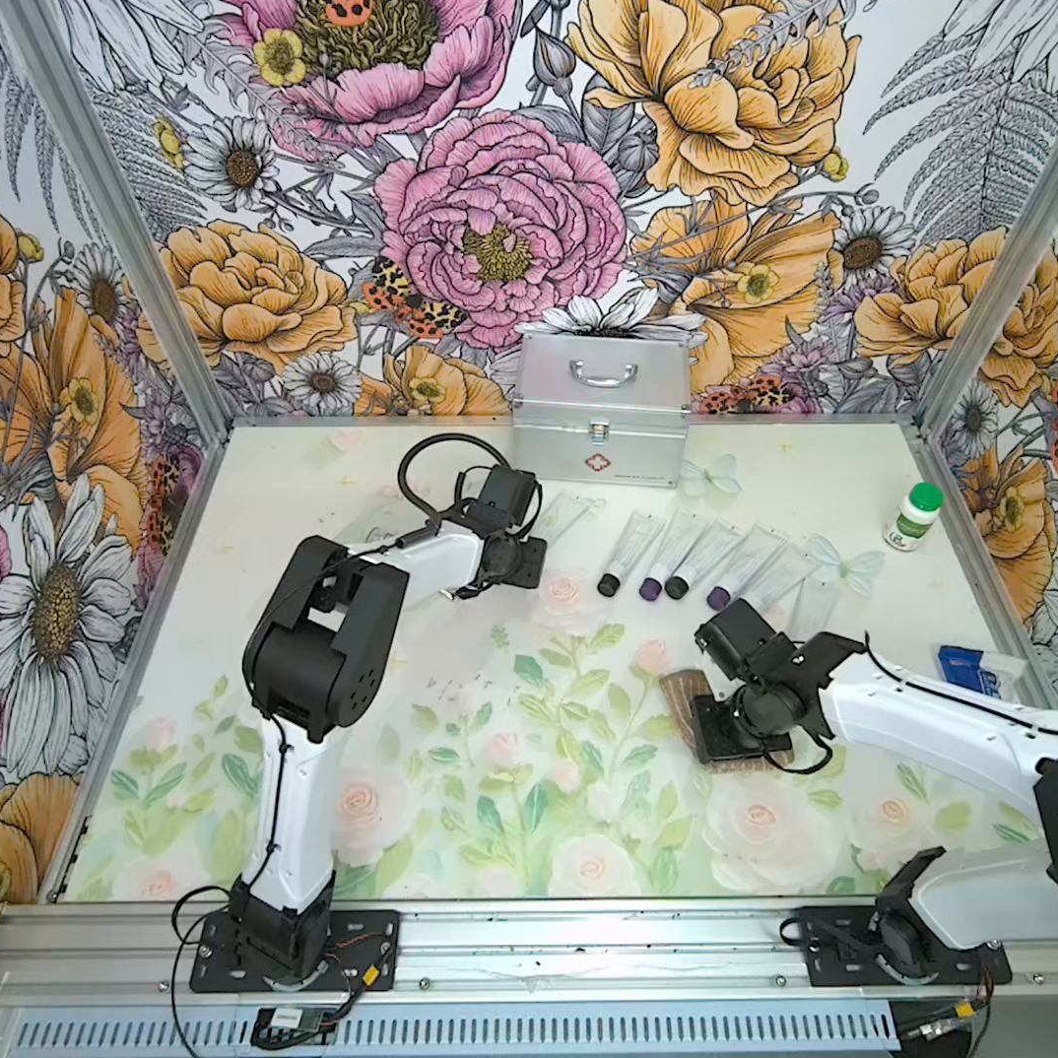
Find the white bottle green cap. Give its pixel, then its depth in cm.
(907, 529), 103.4 cm
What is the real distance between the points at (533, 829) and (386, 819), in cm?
16.5
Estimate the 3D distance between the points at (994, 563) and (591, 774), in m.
0.700
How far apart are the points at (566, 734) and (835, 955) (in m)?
0.350
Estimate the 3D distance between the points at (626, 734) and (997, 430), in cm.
71.7
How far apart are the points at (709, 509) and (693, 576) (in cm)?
14.9
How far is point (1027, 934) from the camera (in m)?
0.549
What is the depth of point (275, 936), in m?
0.639
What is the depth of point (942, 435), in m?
1.261
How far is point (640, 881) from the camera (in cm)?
79.7
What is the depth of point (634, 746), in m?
0.895
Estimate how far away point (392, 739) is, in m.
0.897
